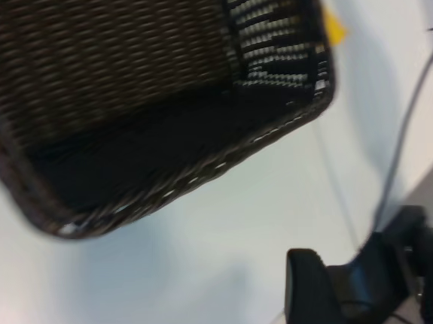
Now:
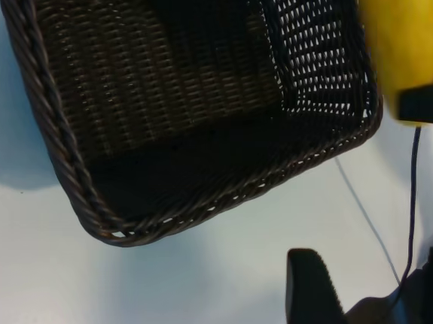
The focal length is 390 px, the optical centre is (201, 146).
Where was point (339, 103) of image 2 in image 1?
[293, 74]
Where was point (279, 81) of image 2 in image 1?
[232, 52]
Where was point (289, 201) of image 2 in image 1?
[245, 175]
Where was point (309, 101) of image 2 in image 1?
[262, 74]
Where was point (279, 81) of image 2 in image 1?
[230, 52]
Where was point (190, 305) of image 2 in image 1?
[150, 290]
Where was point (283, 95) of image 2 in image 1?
[236, 67]
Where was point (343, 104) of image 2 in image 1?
[298, 76]
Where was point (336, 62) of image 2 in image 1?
[289, 30]
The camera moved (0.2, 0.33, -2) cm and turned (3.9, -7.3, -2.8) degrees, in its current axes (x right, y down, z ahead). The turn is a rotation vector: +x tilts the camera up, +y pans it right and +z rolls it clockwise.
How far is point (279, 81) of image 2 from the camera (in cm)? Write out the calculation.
In image 1: (232, 52)
Lens distortion: small
Without the rotation = (232, 52) rotated by (-3.9, 7.3, 2.8) degrees = (286, 81)
Parallax in x = 286 - 279 = 7 px, too small to triangulate
Depth by eye ~ 41.2 cm
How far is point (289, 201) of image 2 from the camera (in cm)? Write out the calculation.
In image 1: (245, 175)
Lens distortion: small
Without the rotation = (245, 175) rotated by (-3.9, 7.3, 2.8) degrees = (295, 206)
Parallax in x = 295 - 289 = 6 px, too small to triangulate
Depth by eye ~ 45.6 cm
